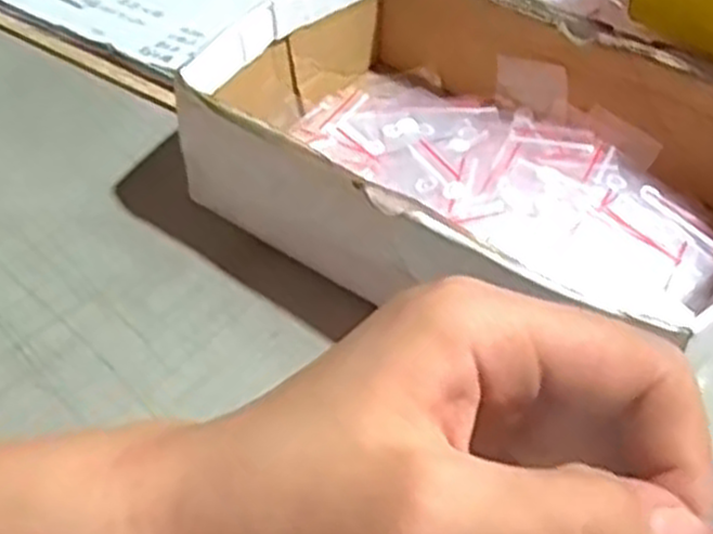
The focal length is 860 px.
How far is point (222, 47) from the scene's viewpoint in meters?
0.377

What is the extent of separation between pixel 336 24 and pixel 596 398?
0.977 feet

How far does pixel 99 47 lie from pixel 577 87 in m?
0.256

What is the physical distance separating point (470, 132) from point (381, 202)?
12.4 cm

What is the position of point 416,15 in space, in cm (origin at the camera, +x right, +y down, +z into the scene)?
(3.2, -13.4, 45.1)

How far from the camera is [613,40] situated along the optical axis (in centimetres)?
38.9

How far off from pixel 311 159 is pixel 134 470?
158 mm

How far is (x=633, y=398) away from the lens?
18.5 centimetres

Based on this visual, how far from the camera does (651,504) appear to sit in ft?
0.577

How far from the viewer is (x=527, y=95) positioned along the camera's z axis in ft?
1.410

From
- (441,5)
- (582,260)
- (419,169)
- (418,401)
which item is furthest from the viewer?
(441,5)

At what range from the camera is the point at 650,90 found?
391 mm

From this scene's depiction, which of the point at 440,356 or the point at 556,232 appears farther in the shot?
the point at 556,232

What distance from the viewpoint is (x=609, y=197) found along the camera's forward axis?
0.380 metres

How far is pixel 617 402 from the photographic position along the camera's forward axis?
186mm

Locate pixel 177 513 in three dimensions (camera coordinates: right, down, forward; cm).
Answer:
(-3.8, 5.3, 18.7)

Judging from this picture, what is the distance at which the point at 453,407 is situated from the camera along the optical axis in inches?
7.11

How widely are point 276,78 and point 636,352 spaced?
0.912 feet

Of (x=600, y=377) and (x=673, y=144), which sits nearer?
(x=600, y=377)

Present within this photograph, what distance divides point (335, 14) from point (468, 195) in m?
0.125

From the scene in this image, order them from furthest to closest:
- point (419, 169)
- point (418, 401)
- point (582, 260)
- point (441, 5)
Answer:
point (441, 5)
point (419, 169)
point (582, 260)
point (418, 401)

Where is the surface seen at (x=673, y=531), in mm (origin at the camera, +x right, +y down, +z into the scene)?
(65, 54, 177)

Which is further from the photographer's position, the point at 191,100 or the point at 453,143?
the point at 453,143
